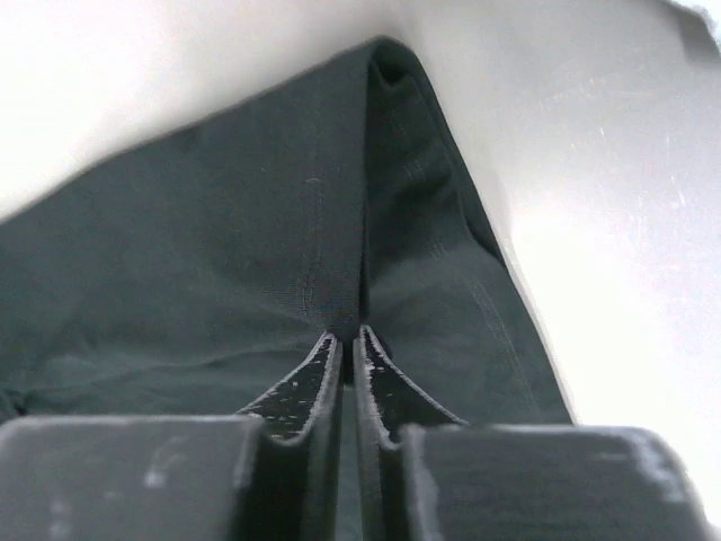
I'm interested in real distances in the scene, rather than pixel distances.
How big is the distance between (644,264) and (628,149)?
5.5cm

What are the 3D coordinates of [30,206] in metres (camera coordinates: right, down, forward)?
(-0.222, -0.046, 0.294)

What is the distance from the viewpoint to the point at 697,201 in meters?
0.189

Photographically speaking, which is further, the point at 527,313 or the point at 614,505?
the point at 527,313

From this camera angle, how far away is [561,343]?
0.232 metres

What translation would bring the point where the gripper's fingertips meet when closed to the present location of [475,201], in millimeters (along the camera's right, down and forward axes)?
(59, -55, 64)

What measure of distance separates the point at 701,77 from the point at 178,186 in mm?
254

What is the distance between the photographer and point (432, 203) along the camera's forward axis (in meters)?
0.221

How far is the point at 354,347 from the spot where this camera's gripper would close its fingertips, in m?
0.028

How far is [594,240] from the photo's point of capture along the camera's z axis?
8.16 inches

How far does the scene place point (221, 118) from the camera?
0.739 ft

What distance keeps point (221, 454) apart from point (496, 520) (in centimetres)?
2.0

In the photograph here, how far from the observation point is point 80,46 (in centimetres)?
24.3

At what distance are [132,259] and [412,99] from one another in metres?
0.204

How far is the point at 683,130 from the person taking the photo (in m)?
0.180

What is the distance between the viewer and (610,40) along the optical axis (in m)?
0.175

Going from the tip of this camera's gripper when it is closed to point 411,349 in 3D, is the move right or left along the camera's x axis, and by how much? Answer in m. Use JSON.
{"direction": "right", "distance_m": 0.033}

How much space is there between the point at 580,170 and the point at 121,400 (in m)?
0.350

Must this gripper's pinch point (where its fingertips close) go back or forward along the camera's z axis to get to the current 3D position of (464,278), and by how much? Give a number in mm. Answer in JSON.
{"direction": "forward", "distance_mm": 81}

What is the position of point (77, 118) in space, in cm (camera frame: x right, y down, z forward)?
(-17.0, -9.3, 26.2)

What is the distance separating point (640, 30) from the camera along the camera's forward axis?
172mm

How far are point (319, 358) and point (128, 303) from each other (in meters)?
0.239

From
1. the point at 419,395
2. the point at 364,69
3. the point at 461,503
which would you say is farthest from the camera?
the point at 364,69

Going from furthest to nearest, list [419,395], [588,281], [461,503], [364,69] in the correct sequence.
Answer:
[588,281]
[364,69]
[419,395]
[461,503]

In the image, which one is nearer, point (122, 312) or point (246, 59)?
point (246, 59)

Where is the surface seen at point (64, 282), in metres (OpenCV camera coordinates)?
(-0.211, 0.006, 0.312)

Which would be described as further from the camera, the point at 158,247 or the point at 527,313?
the point at 158,247
